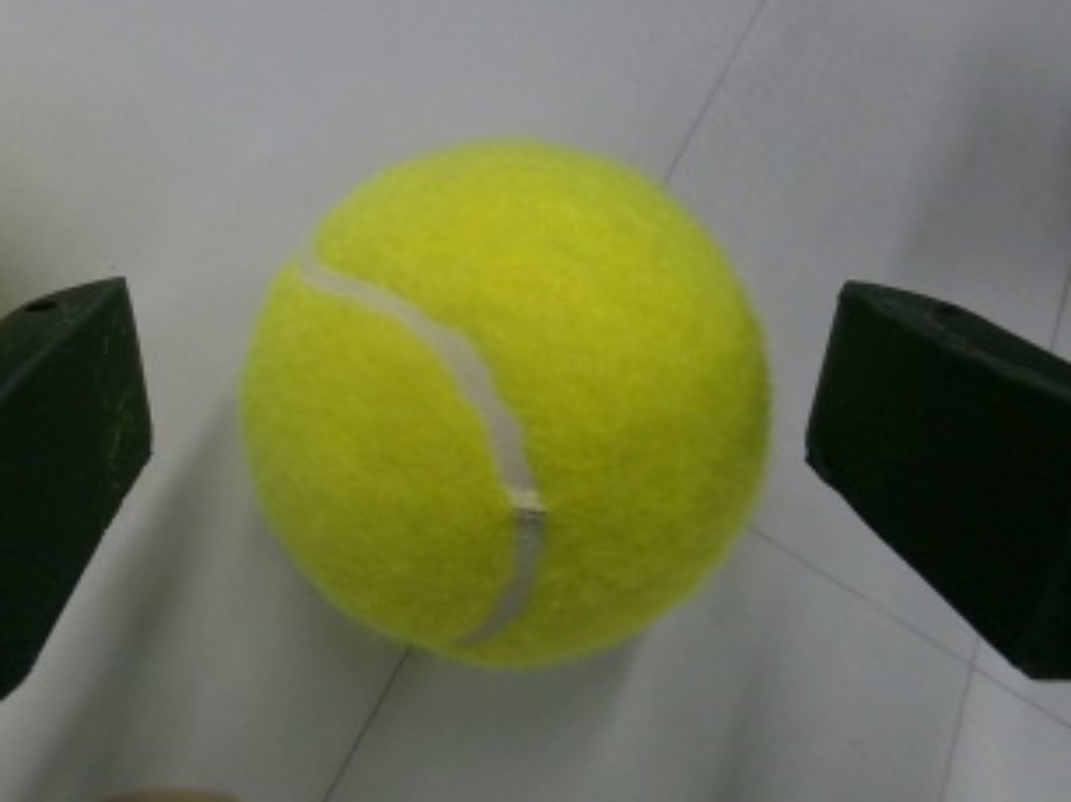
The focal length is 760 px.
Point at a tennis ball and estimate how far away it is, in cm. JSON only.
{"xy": [505, 390], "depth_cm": 7.1}
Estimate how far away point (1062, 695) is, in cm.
14.1
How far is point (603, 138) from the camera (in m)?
0.16
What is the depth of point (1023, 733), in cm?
13.7
